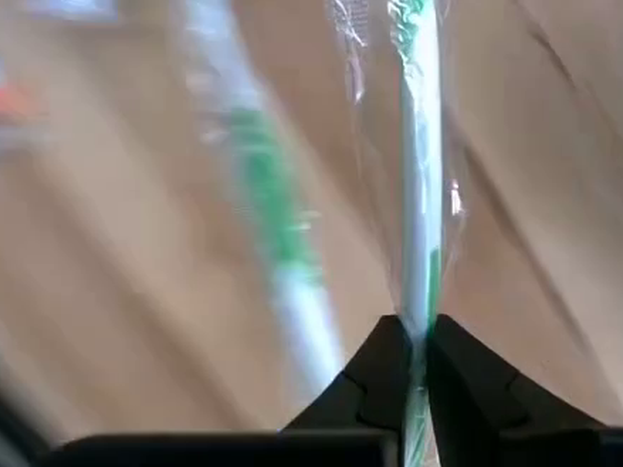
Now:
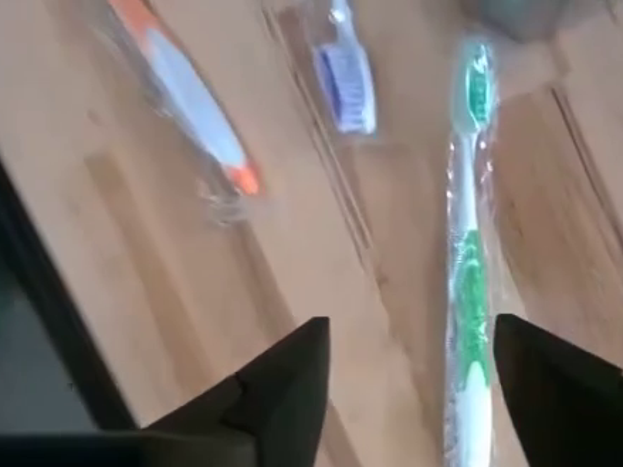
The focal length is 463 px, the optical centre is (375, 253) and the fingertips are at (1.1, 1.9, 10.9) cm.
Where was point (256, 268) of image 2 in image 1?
[54, 197]
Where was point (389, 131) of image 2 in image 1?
[130, 12]
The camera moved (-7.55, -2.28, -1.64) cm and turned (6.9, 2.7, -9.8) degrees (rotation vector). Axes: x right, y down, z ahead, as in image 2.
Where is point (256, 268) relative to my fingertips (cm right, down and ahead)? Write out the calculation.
Match in image 1: (54, 197)
Lens distortion: small
Without the rotation = (54, 197) rotated by (-6.9, -2.7, 9.8) degrees = (36, 195)
Parallax in x = 36 - 256 = -220 px
Pixels from centre = 36 - 375 = -339 px
Depth = (focal length * move right - pixels from centre * move ahead) / parallax = (463 * (-7.55) - (-339) * (-1.64)) / (-220) = (-3495.65 - 555.96) / (-220) = -4051.61 / (-220) = 18.4 cm
Right of the camera = (x - centre x) * depth / focal length = (256 - 375) * 18.4 / 463 = -4.7 cm
Down from the camera = (y - centre y) * depth / focal length = (268 - 253) * 18.4 / 463 = 0.6 cm
From the fingertips = (right, down, depth) - fingertips = (-4.7, 0.6, 18.4) - (1.1, 1.9, 10.9) = (-5.8, -1.3, 7.5) cm
Would closing now pinch that exact spot? no
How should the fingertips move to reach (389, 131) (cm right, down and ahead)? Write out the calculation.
Match in image 1: (130, 12)
Lens distortion: small
Without the rotation = (130, 12) rotated by (-6.9, -2.7, 9.8) degrees = (156, 36)
Parallax in x = 156 - 389 = -233 px
Pixels from centre = 156 - 375 = -219 px
Depth = (focal length * move right - pixels from centre * move ahead) / parallax = (463 * (-7.55) - (-219) * (-1.64)) / (-233) = (-3495.65 - 359.16) / (-233) = -3854.81 / (-233) = 16.5 cm
Right of the camera = (x - centre x) * depth / focal length = (389 - 375) * 16.5 / 463 = 0.5 cm
Down from the camera = (y - centre y) * depth / focal length = (131 - 253) * 16.5 / 463 = -4.3 cm
From the fingertips = (right, down, depth) - fingertips = (0.5, -4.3, 16.5) - (1.1, 1.9, 10.9) = (-0.6, -6.2, 5.6) cm
Would closing now pinch that exact spot? no
